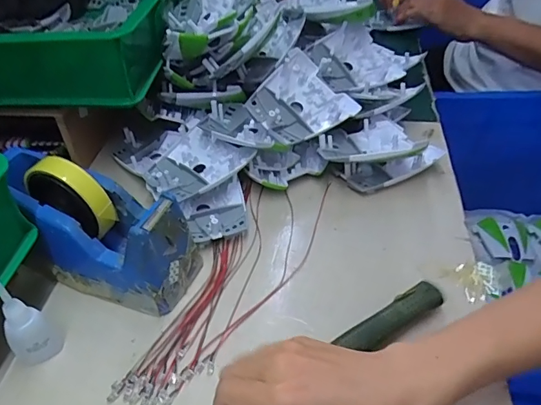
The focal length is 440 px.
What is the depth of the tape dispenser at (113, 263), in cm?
40.3
